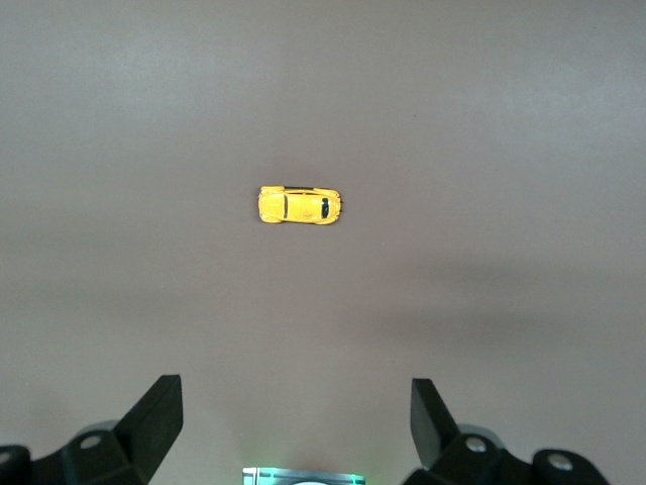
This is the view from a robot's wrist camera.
How far ahead of your fingertips is the yellow beetle car at (281, 204), counting only the way the gripper faces, in mm? Answer in JSON.
=> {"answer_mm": 339}
Would the tool's pointing direction hit within 40 millimetres of the yellow beetle car at (281, 204)? Answer in JSON.
=> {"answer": false}
